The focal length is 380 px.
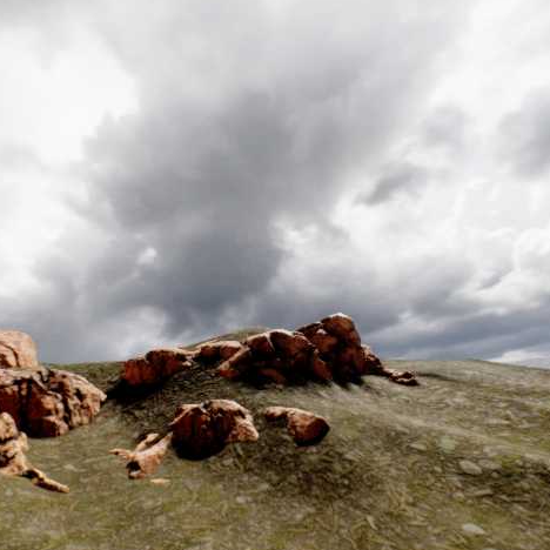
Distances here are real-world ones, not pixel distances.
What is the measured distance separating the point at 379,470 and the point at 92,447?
2147cm

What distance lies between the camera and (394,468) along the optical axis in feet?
79.7

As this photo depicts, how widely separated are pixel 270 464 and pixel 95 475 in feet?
39.0

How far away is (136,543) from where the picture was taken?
17177 mm

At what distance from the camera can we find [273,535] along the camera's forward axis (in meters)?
18.5

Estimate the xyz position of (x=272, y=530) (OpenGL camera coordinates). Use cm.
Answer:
(-20, -1362, -1885)

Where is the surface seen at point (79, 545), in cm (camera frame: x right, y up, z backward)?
(-950, -1323, -1633)

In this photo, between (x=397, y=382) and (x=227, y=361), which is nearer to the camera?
(x=227, y=361)

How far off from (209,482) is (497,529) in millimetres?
16243

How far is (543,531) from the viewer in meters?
20.3

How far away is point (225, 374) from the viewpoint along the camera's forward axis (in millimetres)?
35797

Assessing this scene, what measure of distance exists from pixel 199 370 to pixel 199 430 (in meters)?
10.9

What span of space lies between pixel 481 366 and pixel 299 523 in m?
67.7

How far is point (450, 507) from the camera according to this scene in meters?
21.5

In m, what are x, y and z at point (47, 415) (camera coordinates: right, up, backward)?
(-19.59, -12.23, -29.60)

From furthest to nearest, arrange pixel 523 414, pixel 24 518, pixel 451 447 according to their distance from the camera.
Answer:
pixel 523 414, pixel 451 447, pixel 24 518

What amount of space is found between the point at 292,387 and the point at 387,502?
1427cm

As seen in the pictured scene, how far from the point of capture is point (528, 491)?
23257mm

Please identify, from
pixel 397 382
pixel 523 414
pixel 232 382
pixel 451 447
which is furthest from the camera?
pixel 397 382

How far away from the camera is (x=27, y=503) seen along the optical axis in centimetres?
1825

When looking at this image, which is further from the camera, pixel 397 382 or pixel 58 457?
pixel 397 382

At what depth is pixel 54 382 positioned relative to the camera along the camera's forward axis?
3253 cm
